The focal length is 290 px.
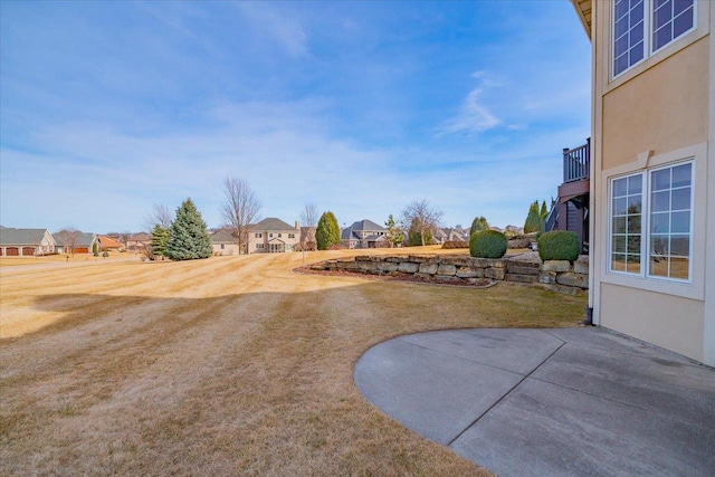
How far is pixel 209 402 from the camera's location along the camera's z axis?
2.78m

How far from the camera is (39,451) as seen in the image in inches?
83.0

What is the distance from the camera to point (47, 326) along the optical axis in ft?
17.6

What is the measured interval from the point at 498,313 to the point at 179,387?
586 cm

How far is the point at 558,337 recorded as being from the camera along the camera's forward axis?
15.4 feet

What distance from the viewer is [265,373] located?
3.41 metres

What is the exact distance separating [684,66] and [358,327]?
20.3 feet

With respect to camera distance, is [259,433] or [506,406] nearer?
[259,433]

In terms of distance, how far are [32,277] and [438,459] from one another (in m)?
18.5

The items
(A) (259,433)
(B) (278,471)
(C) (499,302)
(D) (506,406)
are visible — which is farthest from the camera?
(C) (499,302)

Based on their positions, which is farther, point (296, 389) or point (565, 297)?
point (565, 297)

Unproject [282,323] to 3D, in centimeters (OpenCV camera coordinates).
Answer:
(-145, 164, 549)

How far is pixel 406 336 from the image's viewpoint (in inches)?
188

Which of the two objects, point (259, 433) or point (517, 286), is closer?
point (259, 433)

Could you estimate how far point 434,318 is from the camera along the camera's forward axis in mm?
5777

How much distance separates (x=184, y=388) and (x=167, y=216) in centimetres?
3901

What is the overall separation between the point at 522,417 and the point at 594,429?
525mm

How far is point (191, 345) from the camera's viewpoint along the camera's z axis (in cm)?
434

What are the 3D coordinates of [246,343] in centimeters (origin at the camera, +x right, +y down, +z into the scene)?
(-172, 163, 442)

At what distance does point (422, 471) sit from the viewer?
1888mm

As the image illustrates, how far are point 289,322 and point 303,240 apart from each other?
42527 millimetres

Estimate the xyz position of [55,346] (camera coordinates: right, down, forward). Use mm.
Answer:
(-4599, 1649, 4340)

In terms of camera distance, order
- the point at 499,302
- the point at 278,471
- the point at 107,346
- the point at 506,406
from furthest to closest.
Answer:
the point at 499,302 → the point at 107,346 → the point at 506,406 → the point at 278,471
